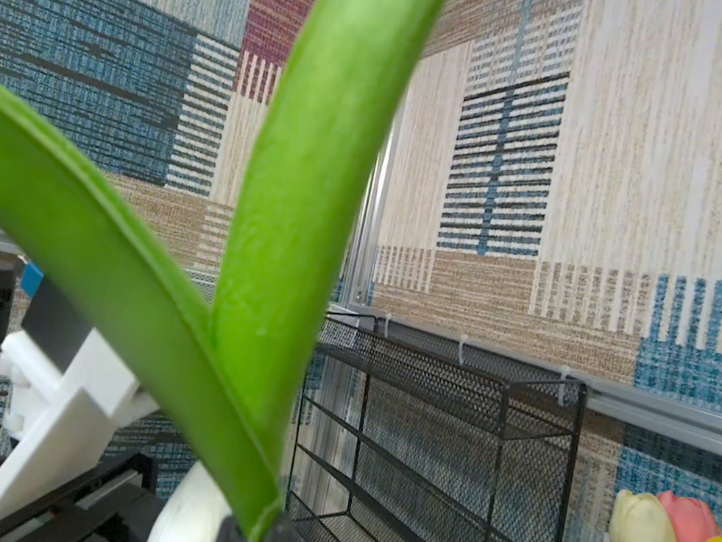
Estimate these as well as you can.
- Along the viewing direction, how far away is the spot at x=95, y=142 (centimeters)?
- About 59.8 centimeters.
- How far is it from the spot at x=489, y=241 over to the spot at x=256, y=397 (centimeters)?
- About 66.8 centimeters.
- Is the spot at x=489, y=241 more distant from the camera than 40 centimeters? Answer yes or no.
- Yes.
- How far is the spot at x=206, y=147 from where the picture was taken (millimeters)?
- About 699 millimeters.
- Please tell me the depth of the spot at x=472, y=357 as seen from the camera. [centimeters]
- About 67.1 centimeters.
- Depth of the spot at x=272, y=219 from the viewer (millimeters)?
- About 78 millimeters.
